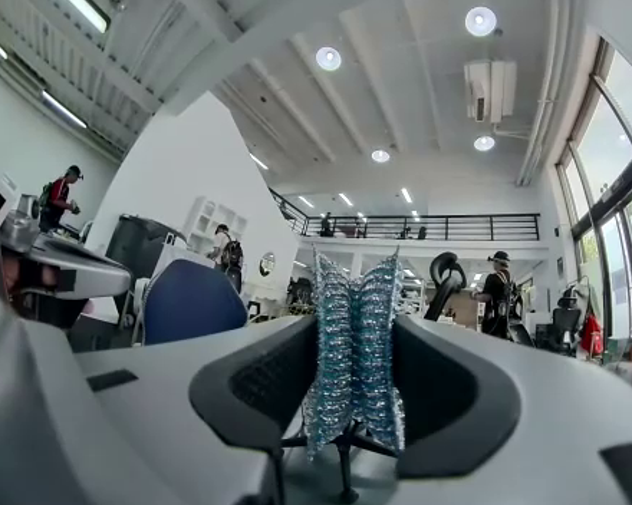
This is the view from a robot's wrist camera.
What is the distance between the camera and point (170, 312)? 0.84 meters
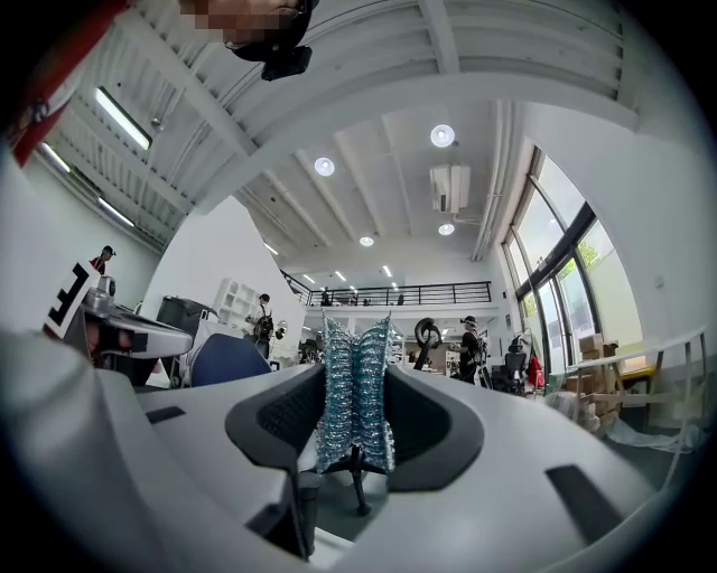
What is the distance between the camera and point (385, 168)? 4.54 meters
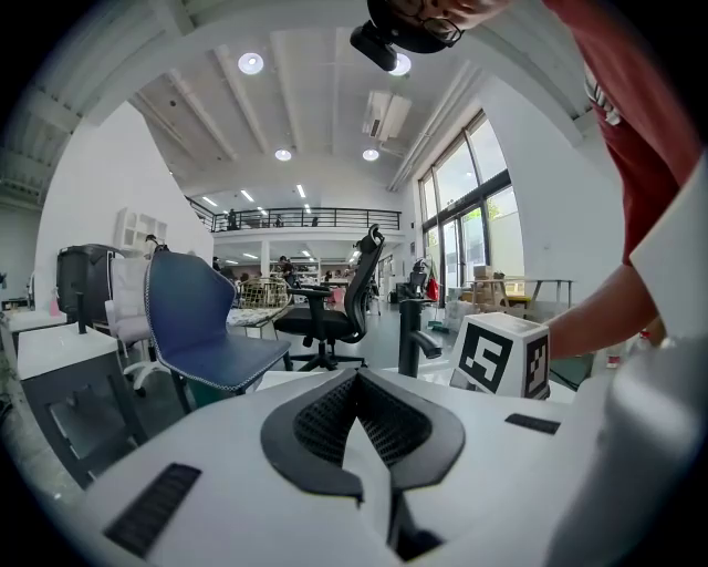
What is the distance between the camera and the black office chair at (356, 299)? 1.03 meters
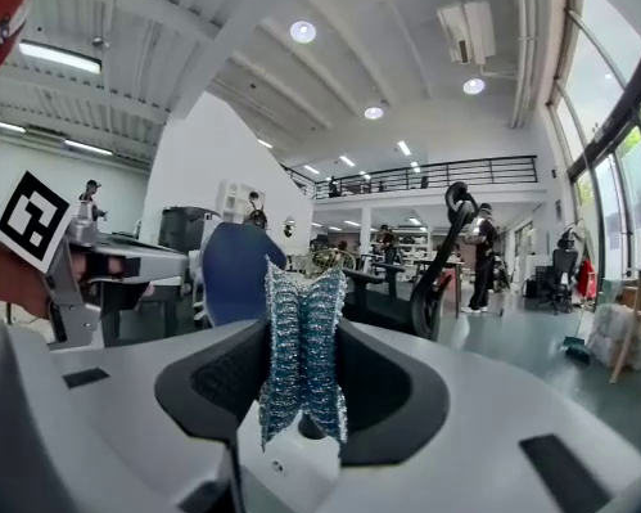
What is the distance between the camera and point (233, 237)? 0.93 meters
